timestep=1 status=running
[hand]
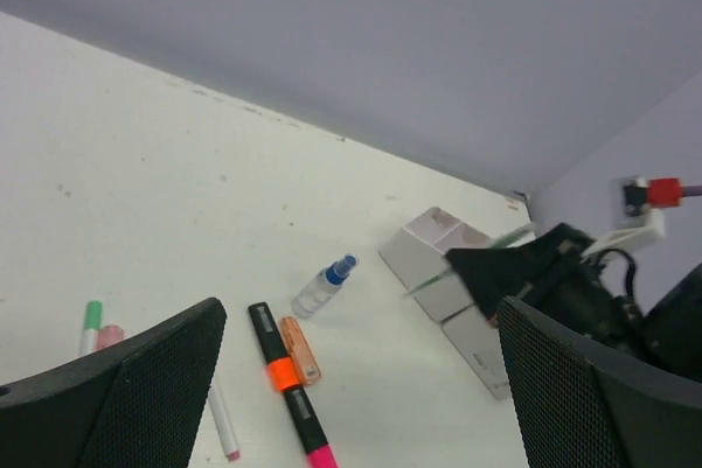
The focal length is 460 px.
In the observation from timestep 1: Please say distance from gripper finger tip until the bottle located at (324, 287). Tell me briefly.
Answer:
Around 37.1 centimeters to the bottle located at (324, 287).
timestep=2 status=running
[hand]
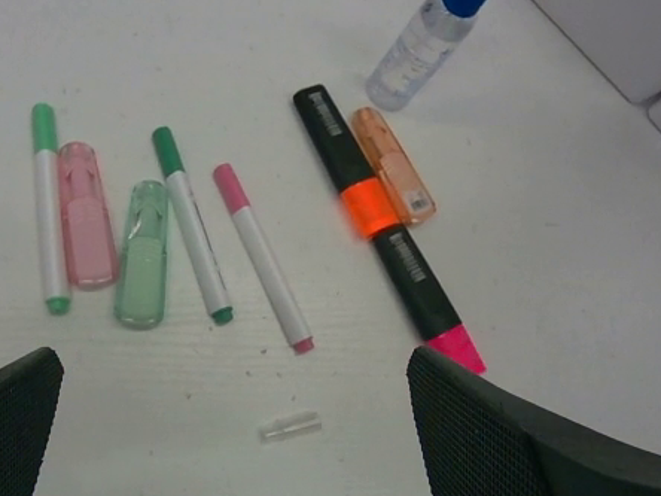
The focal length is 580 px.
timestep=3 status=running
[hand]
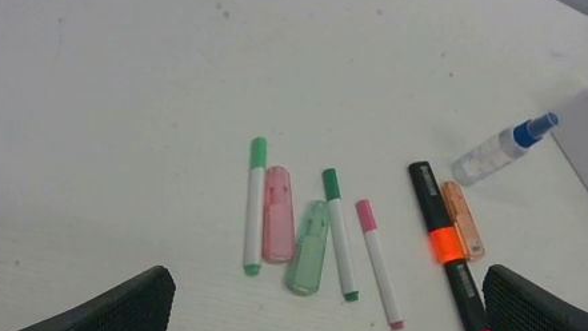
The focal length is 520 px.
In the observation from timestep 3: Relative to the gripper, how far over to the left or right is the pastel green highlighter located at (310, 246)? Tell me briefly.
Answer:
Looks like 2.5 centimeters to the left.
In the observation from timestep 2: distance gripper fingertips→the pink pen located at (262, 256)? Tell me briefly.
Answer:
I estimate 20.1 centimeters.
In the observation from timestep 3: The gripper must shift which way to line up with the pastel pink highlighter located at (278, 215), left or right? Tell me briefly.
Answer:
Confirmed: left.
